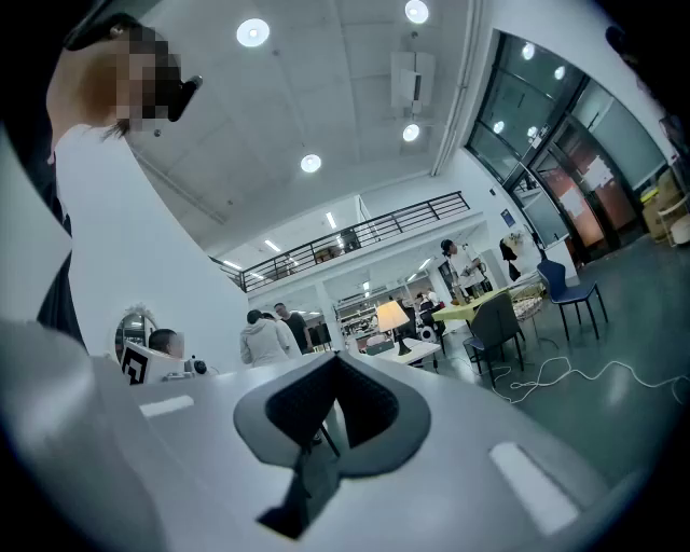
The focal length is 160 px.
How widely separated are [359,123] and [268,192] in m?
3.637

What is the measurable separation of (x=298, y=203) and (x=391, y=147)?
12.269 feet

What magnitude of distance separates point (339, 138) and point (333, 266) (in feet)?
12.527

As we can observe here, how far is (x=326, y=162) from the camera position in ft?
15.399

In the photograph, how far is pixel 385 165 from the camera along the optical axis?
4.995 metres

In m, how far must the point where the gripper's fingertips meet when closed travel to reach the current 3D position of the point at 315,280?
4.149

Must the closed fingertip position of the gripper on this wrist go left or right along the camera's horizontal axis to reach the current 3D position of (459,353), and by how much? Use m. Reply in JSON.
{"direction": "right", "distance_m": 1.866}

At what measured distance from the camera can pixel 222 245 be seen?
5.245 m

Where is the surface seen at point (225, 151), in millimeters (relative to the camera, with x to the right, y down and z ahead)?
(-3142, -3282, 3305)

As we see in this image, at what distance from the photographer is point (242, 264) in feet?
24.379

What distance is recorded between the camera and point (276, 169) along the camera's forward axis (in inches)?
173.61

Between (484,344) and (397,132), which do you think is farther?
(397,132)

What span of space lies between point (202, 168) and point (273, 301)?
447.7 centimetres

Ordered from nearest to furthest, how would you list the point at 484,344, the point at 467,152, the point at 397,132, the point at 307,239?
the point at 484,344, the point at 467,152, the point at 397,132, the point at 307,239

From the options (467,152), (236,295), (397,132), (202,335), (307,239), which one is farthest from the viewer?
(307,239)

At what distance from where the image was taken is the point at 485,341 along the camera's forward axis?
101.2cm

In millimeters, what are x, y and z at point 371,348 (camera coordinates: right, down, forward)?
(258, 655, 1288)

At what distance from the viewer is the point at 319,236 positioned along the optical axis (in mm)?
7643

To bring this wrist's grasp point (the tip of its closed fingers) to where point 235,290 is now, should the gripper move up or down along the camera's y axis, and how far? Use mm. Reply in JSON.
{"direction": "down", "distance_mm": 260}

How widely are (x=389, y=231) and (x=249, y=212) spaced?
483.2cm

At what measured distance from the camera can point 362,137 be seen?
414.9 centimetres

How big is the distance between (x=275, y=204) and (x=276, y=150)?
1.780 meters

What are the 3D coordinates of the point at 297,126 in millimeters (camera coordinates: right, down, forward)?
(-1163, -3853, 3422)

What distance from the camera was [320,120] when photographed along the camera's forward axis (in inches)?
134.89

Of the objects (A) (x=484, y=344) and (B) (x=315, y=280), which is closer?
(A) (x=484, y=344)

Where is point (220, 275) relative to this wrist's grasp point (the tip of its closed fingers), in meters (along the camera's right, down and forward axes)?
(-1.774, 0.010, 1.993)

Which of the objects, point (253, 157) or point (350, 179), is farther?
point (350, 179)
